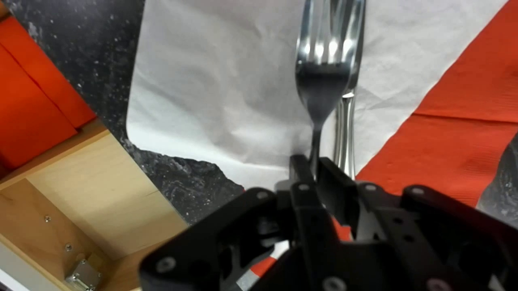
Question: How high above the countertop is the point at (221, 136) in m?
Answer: 0.020

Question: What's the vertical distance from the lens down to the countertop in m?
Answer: 0.192

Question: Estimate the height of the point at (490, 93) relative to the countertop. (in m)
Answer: 0.000

